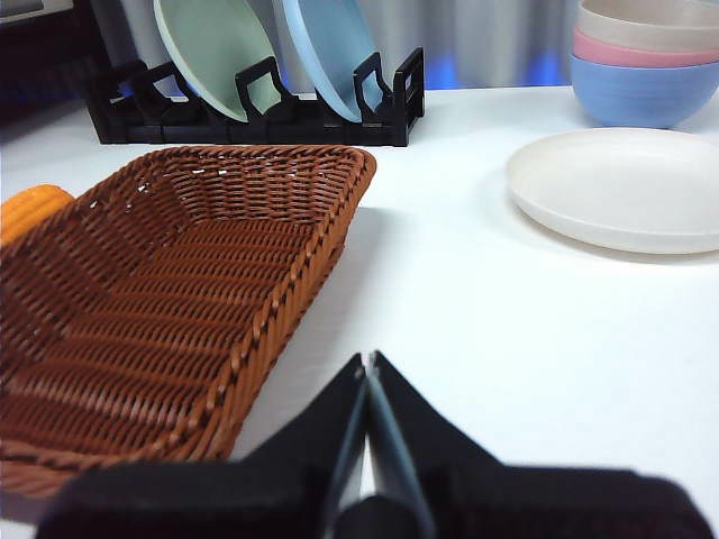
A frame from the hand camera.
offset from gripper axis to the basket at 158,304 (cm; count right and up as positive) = [-13.5, -6.9]
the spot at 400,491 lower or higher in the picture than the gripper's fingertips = lower
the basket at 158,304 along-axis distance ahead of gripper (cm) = 18.3
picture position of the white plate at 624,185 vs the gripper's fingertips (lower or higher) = higher
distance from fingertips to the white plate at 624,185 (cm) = 37.4
